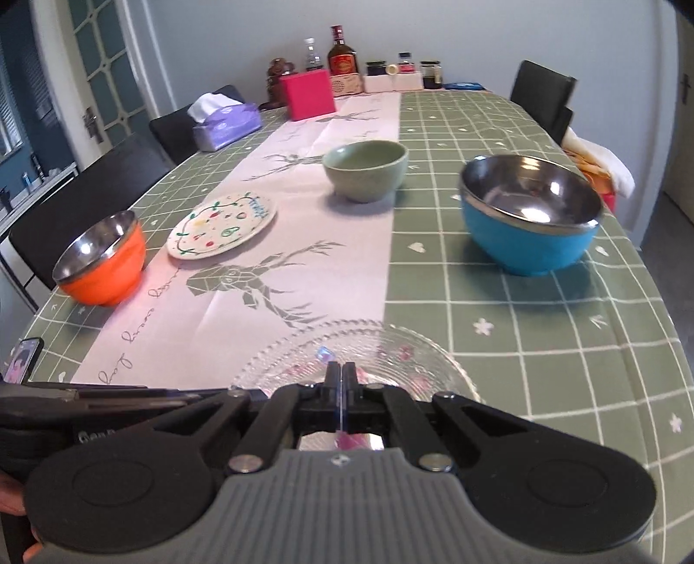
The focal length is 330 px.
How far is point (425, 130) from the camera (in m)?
0.554
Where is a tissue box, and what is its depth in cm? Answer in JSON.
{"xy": [230, 124], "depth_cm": 68.6}
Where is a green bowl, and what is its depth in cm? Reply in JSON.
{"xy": [362, 171], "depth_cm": 31.7}
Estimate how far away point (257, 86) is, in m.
1.041
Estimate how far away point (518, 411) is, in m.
0.169
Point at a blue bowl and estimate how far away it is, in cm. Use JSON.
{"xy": [526, 227], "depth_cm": 19.1}
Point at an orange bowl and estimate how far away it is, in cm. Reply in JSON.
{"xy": [99, 269], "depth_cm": 26.3}
